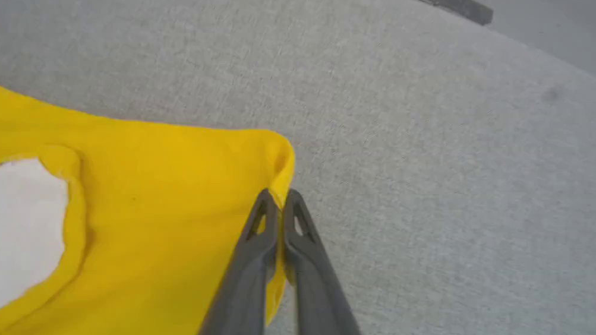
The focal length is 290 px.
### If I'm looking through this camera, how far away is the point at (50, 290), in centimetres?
About 12.0 cm

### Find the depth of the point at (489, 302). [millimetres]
About 169 mm

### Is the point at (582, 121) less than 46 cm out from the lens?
Yes

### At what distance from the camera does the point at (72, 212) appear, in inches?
About 5.0 in

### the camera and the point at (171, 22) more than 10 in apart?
No

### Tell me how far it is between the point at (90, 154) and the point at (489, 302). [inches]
About 9.0 in

